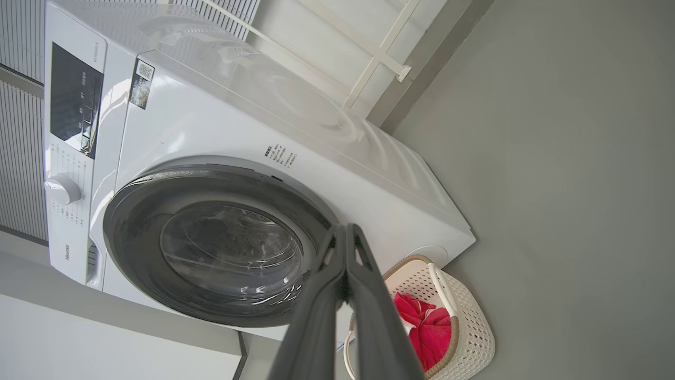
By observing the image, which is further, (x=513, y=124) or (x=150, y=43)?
(x=513, y=124)

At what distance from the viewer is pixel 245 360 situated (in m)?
1.940

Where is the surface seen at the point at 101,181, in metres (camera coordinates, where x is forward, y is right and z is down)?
(0.462, -0.423, -0.055)

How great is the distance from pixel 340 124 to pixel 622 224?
0.583 metres

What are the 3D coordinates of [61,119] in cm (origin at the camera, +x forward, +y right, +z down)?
(40.0, -44.1, -14.9)

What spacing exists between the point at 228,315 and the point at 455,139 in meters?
0.872

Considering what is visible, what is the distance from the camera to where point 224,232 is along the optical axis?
1.891ft

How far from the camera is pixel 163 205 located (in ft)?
1.517

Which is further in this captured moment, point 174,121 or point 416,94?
point 416,94

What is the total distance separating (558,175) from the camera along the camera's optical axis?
0.513 m

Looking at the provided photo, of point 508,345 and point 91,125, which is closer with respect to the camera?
point 91,125

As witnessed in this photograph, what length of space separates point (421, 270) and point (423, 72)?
936mm

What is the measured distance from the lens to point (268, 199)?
0.447m

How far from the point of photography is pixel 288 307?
646mm

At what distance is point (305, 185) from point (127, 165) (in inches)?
12.20

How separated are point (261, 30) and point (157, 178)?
3.889 feet

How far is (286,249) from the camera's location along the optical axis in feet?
2.068

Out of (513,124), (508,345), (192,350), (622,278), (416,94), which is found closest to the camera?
(622,278)

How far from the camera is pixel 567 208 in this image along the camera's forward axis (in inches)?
18.70

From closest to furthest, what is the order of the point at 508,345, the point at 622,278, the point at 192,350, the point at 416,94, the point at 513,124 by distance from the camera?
the point at 622,278, the point at 508,345, the point at 513,124, the point at 416,94, the point at 192,350

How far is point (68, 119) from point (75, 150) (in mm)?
55

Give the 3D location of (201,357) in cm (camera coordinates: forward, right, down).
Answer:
(183.3, -95.2, 104.1)

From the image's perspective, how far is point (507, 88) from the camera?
0.734 meters
